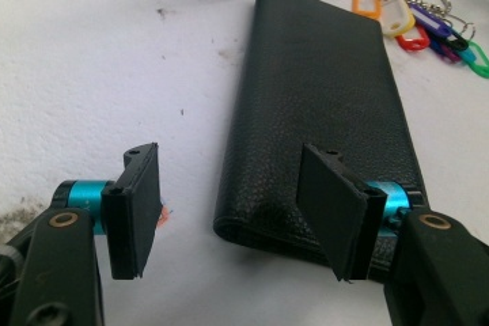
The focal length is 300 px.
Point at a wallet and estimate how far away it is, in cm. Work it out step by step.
Pixel: (318, 98)
Edge pixels: (234, 114), (414, 151)
Span in the image = √((414 - 234)² + (151 - 114)²) = 184 px
Actual span ≈ 8.9 cm
Depth = focal length · actual span / span in the image = 300 · 8.9 / 184 = 14.5 cm
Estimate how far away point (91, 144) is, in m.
0.130
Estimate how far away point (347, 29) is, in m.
0.200
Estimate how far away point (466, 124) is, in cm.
20.8
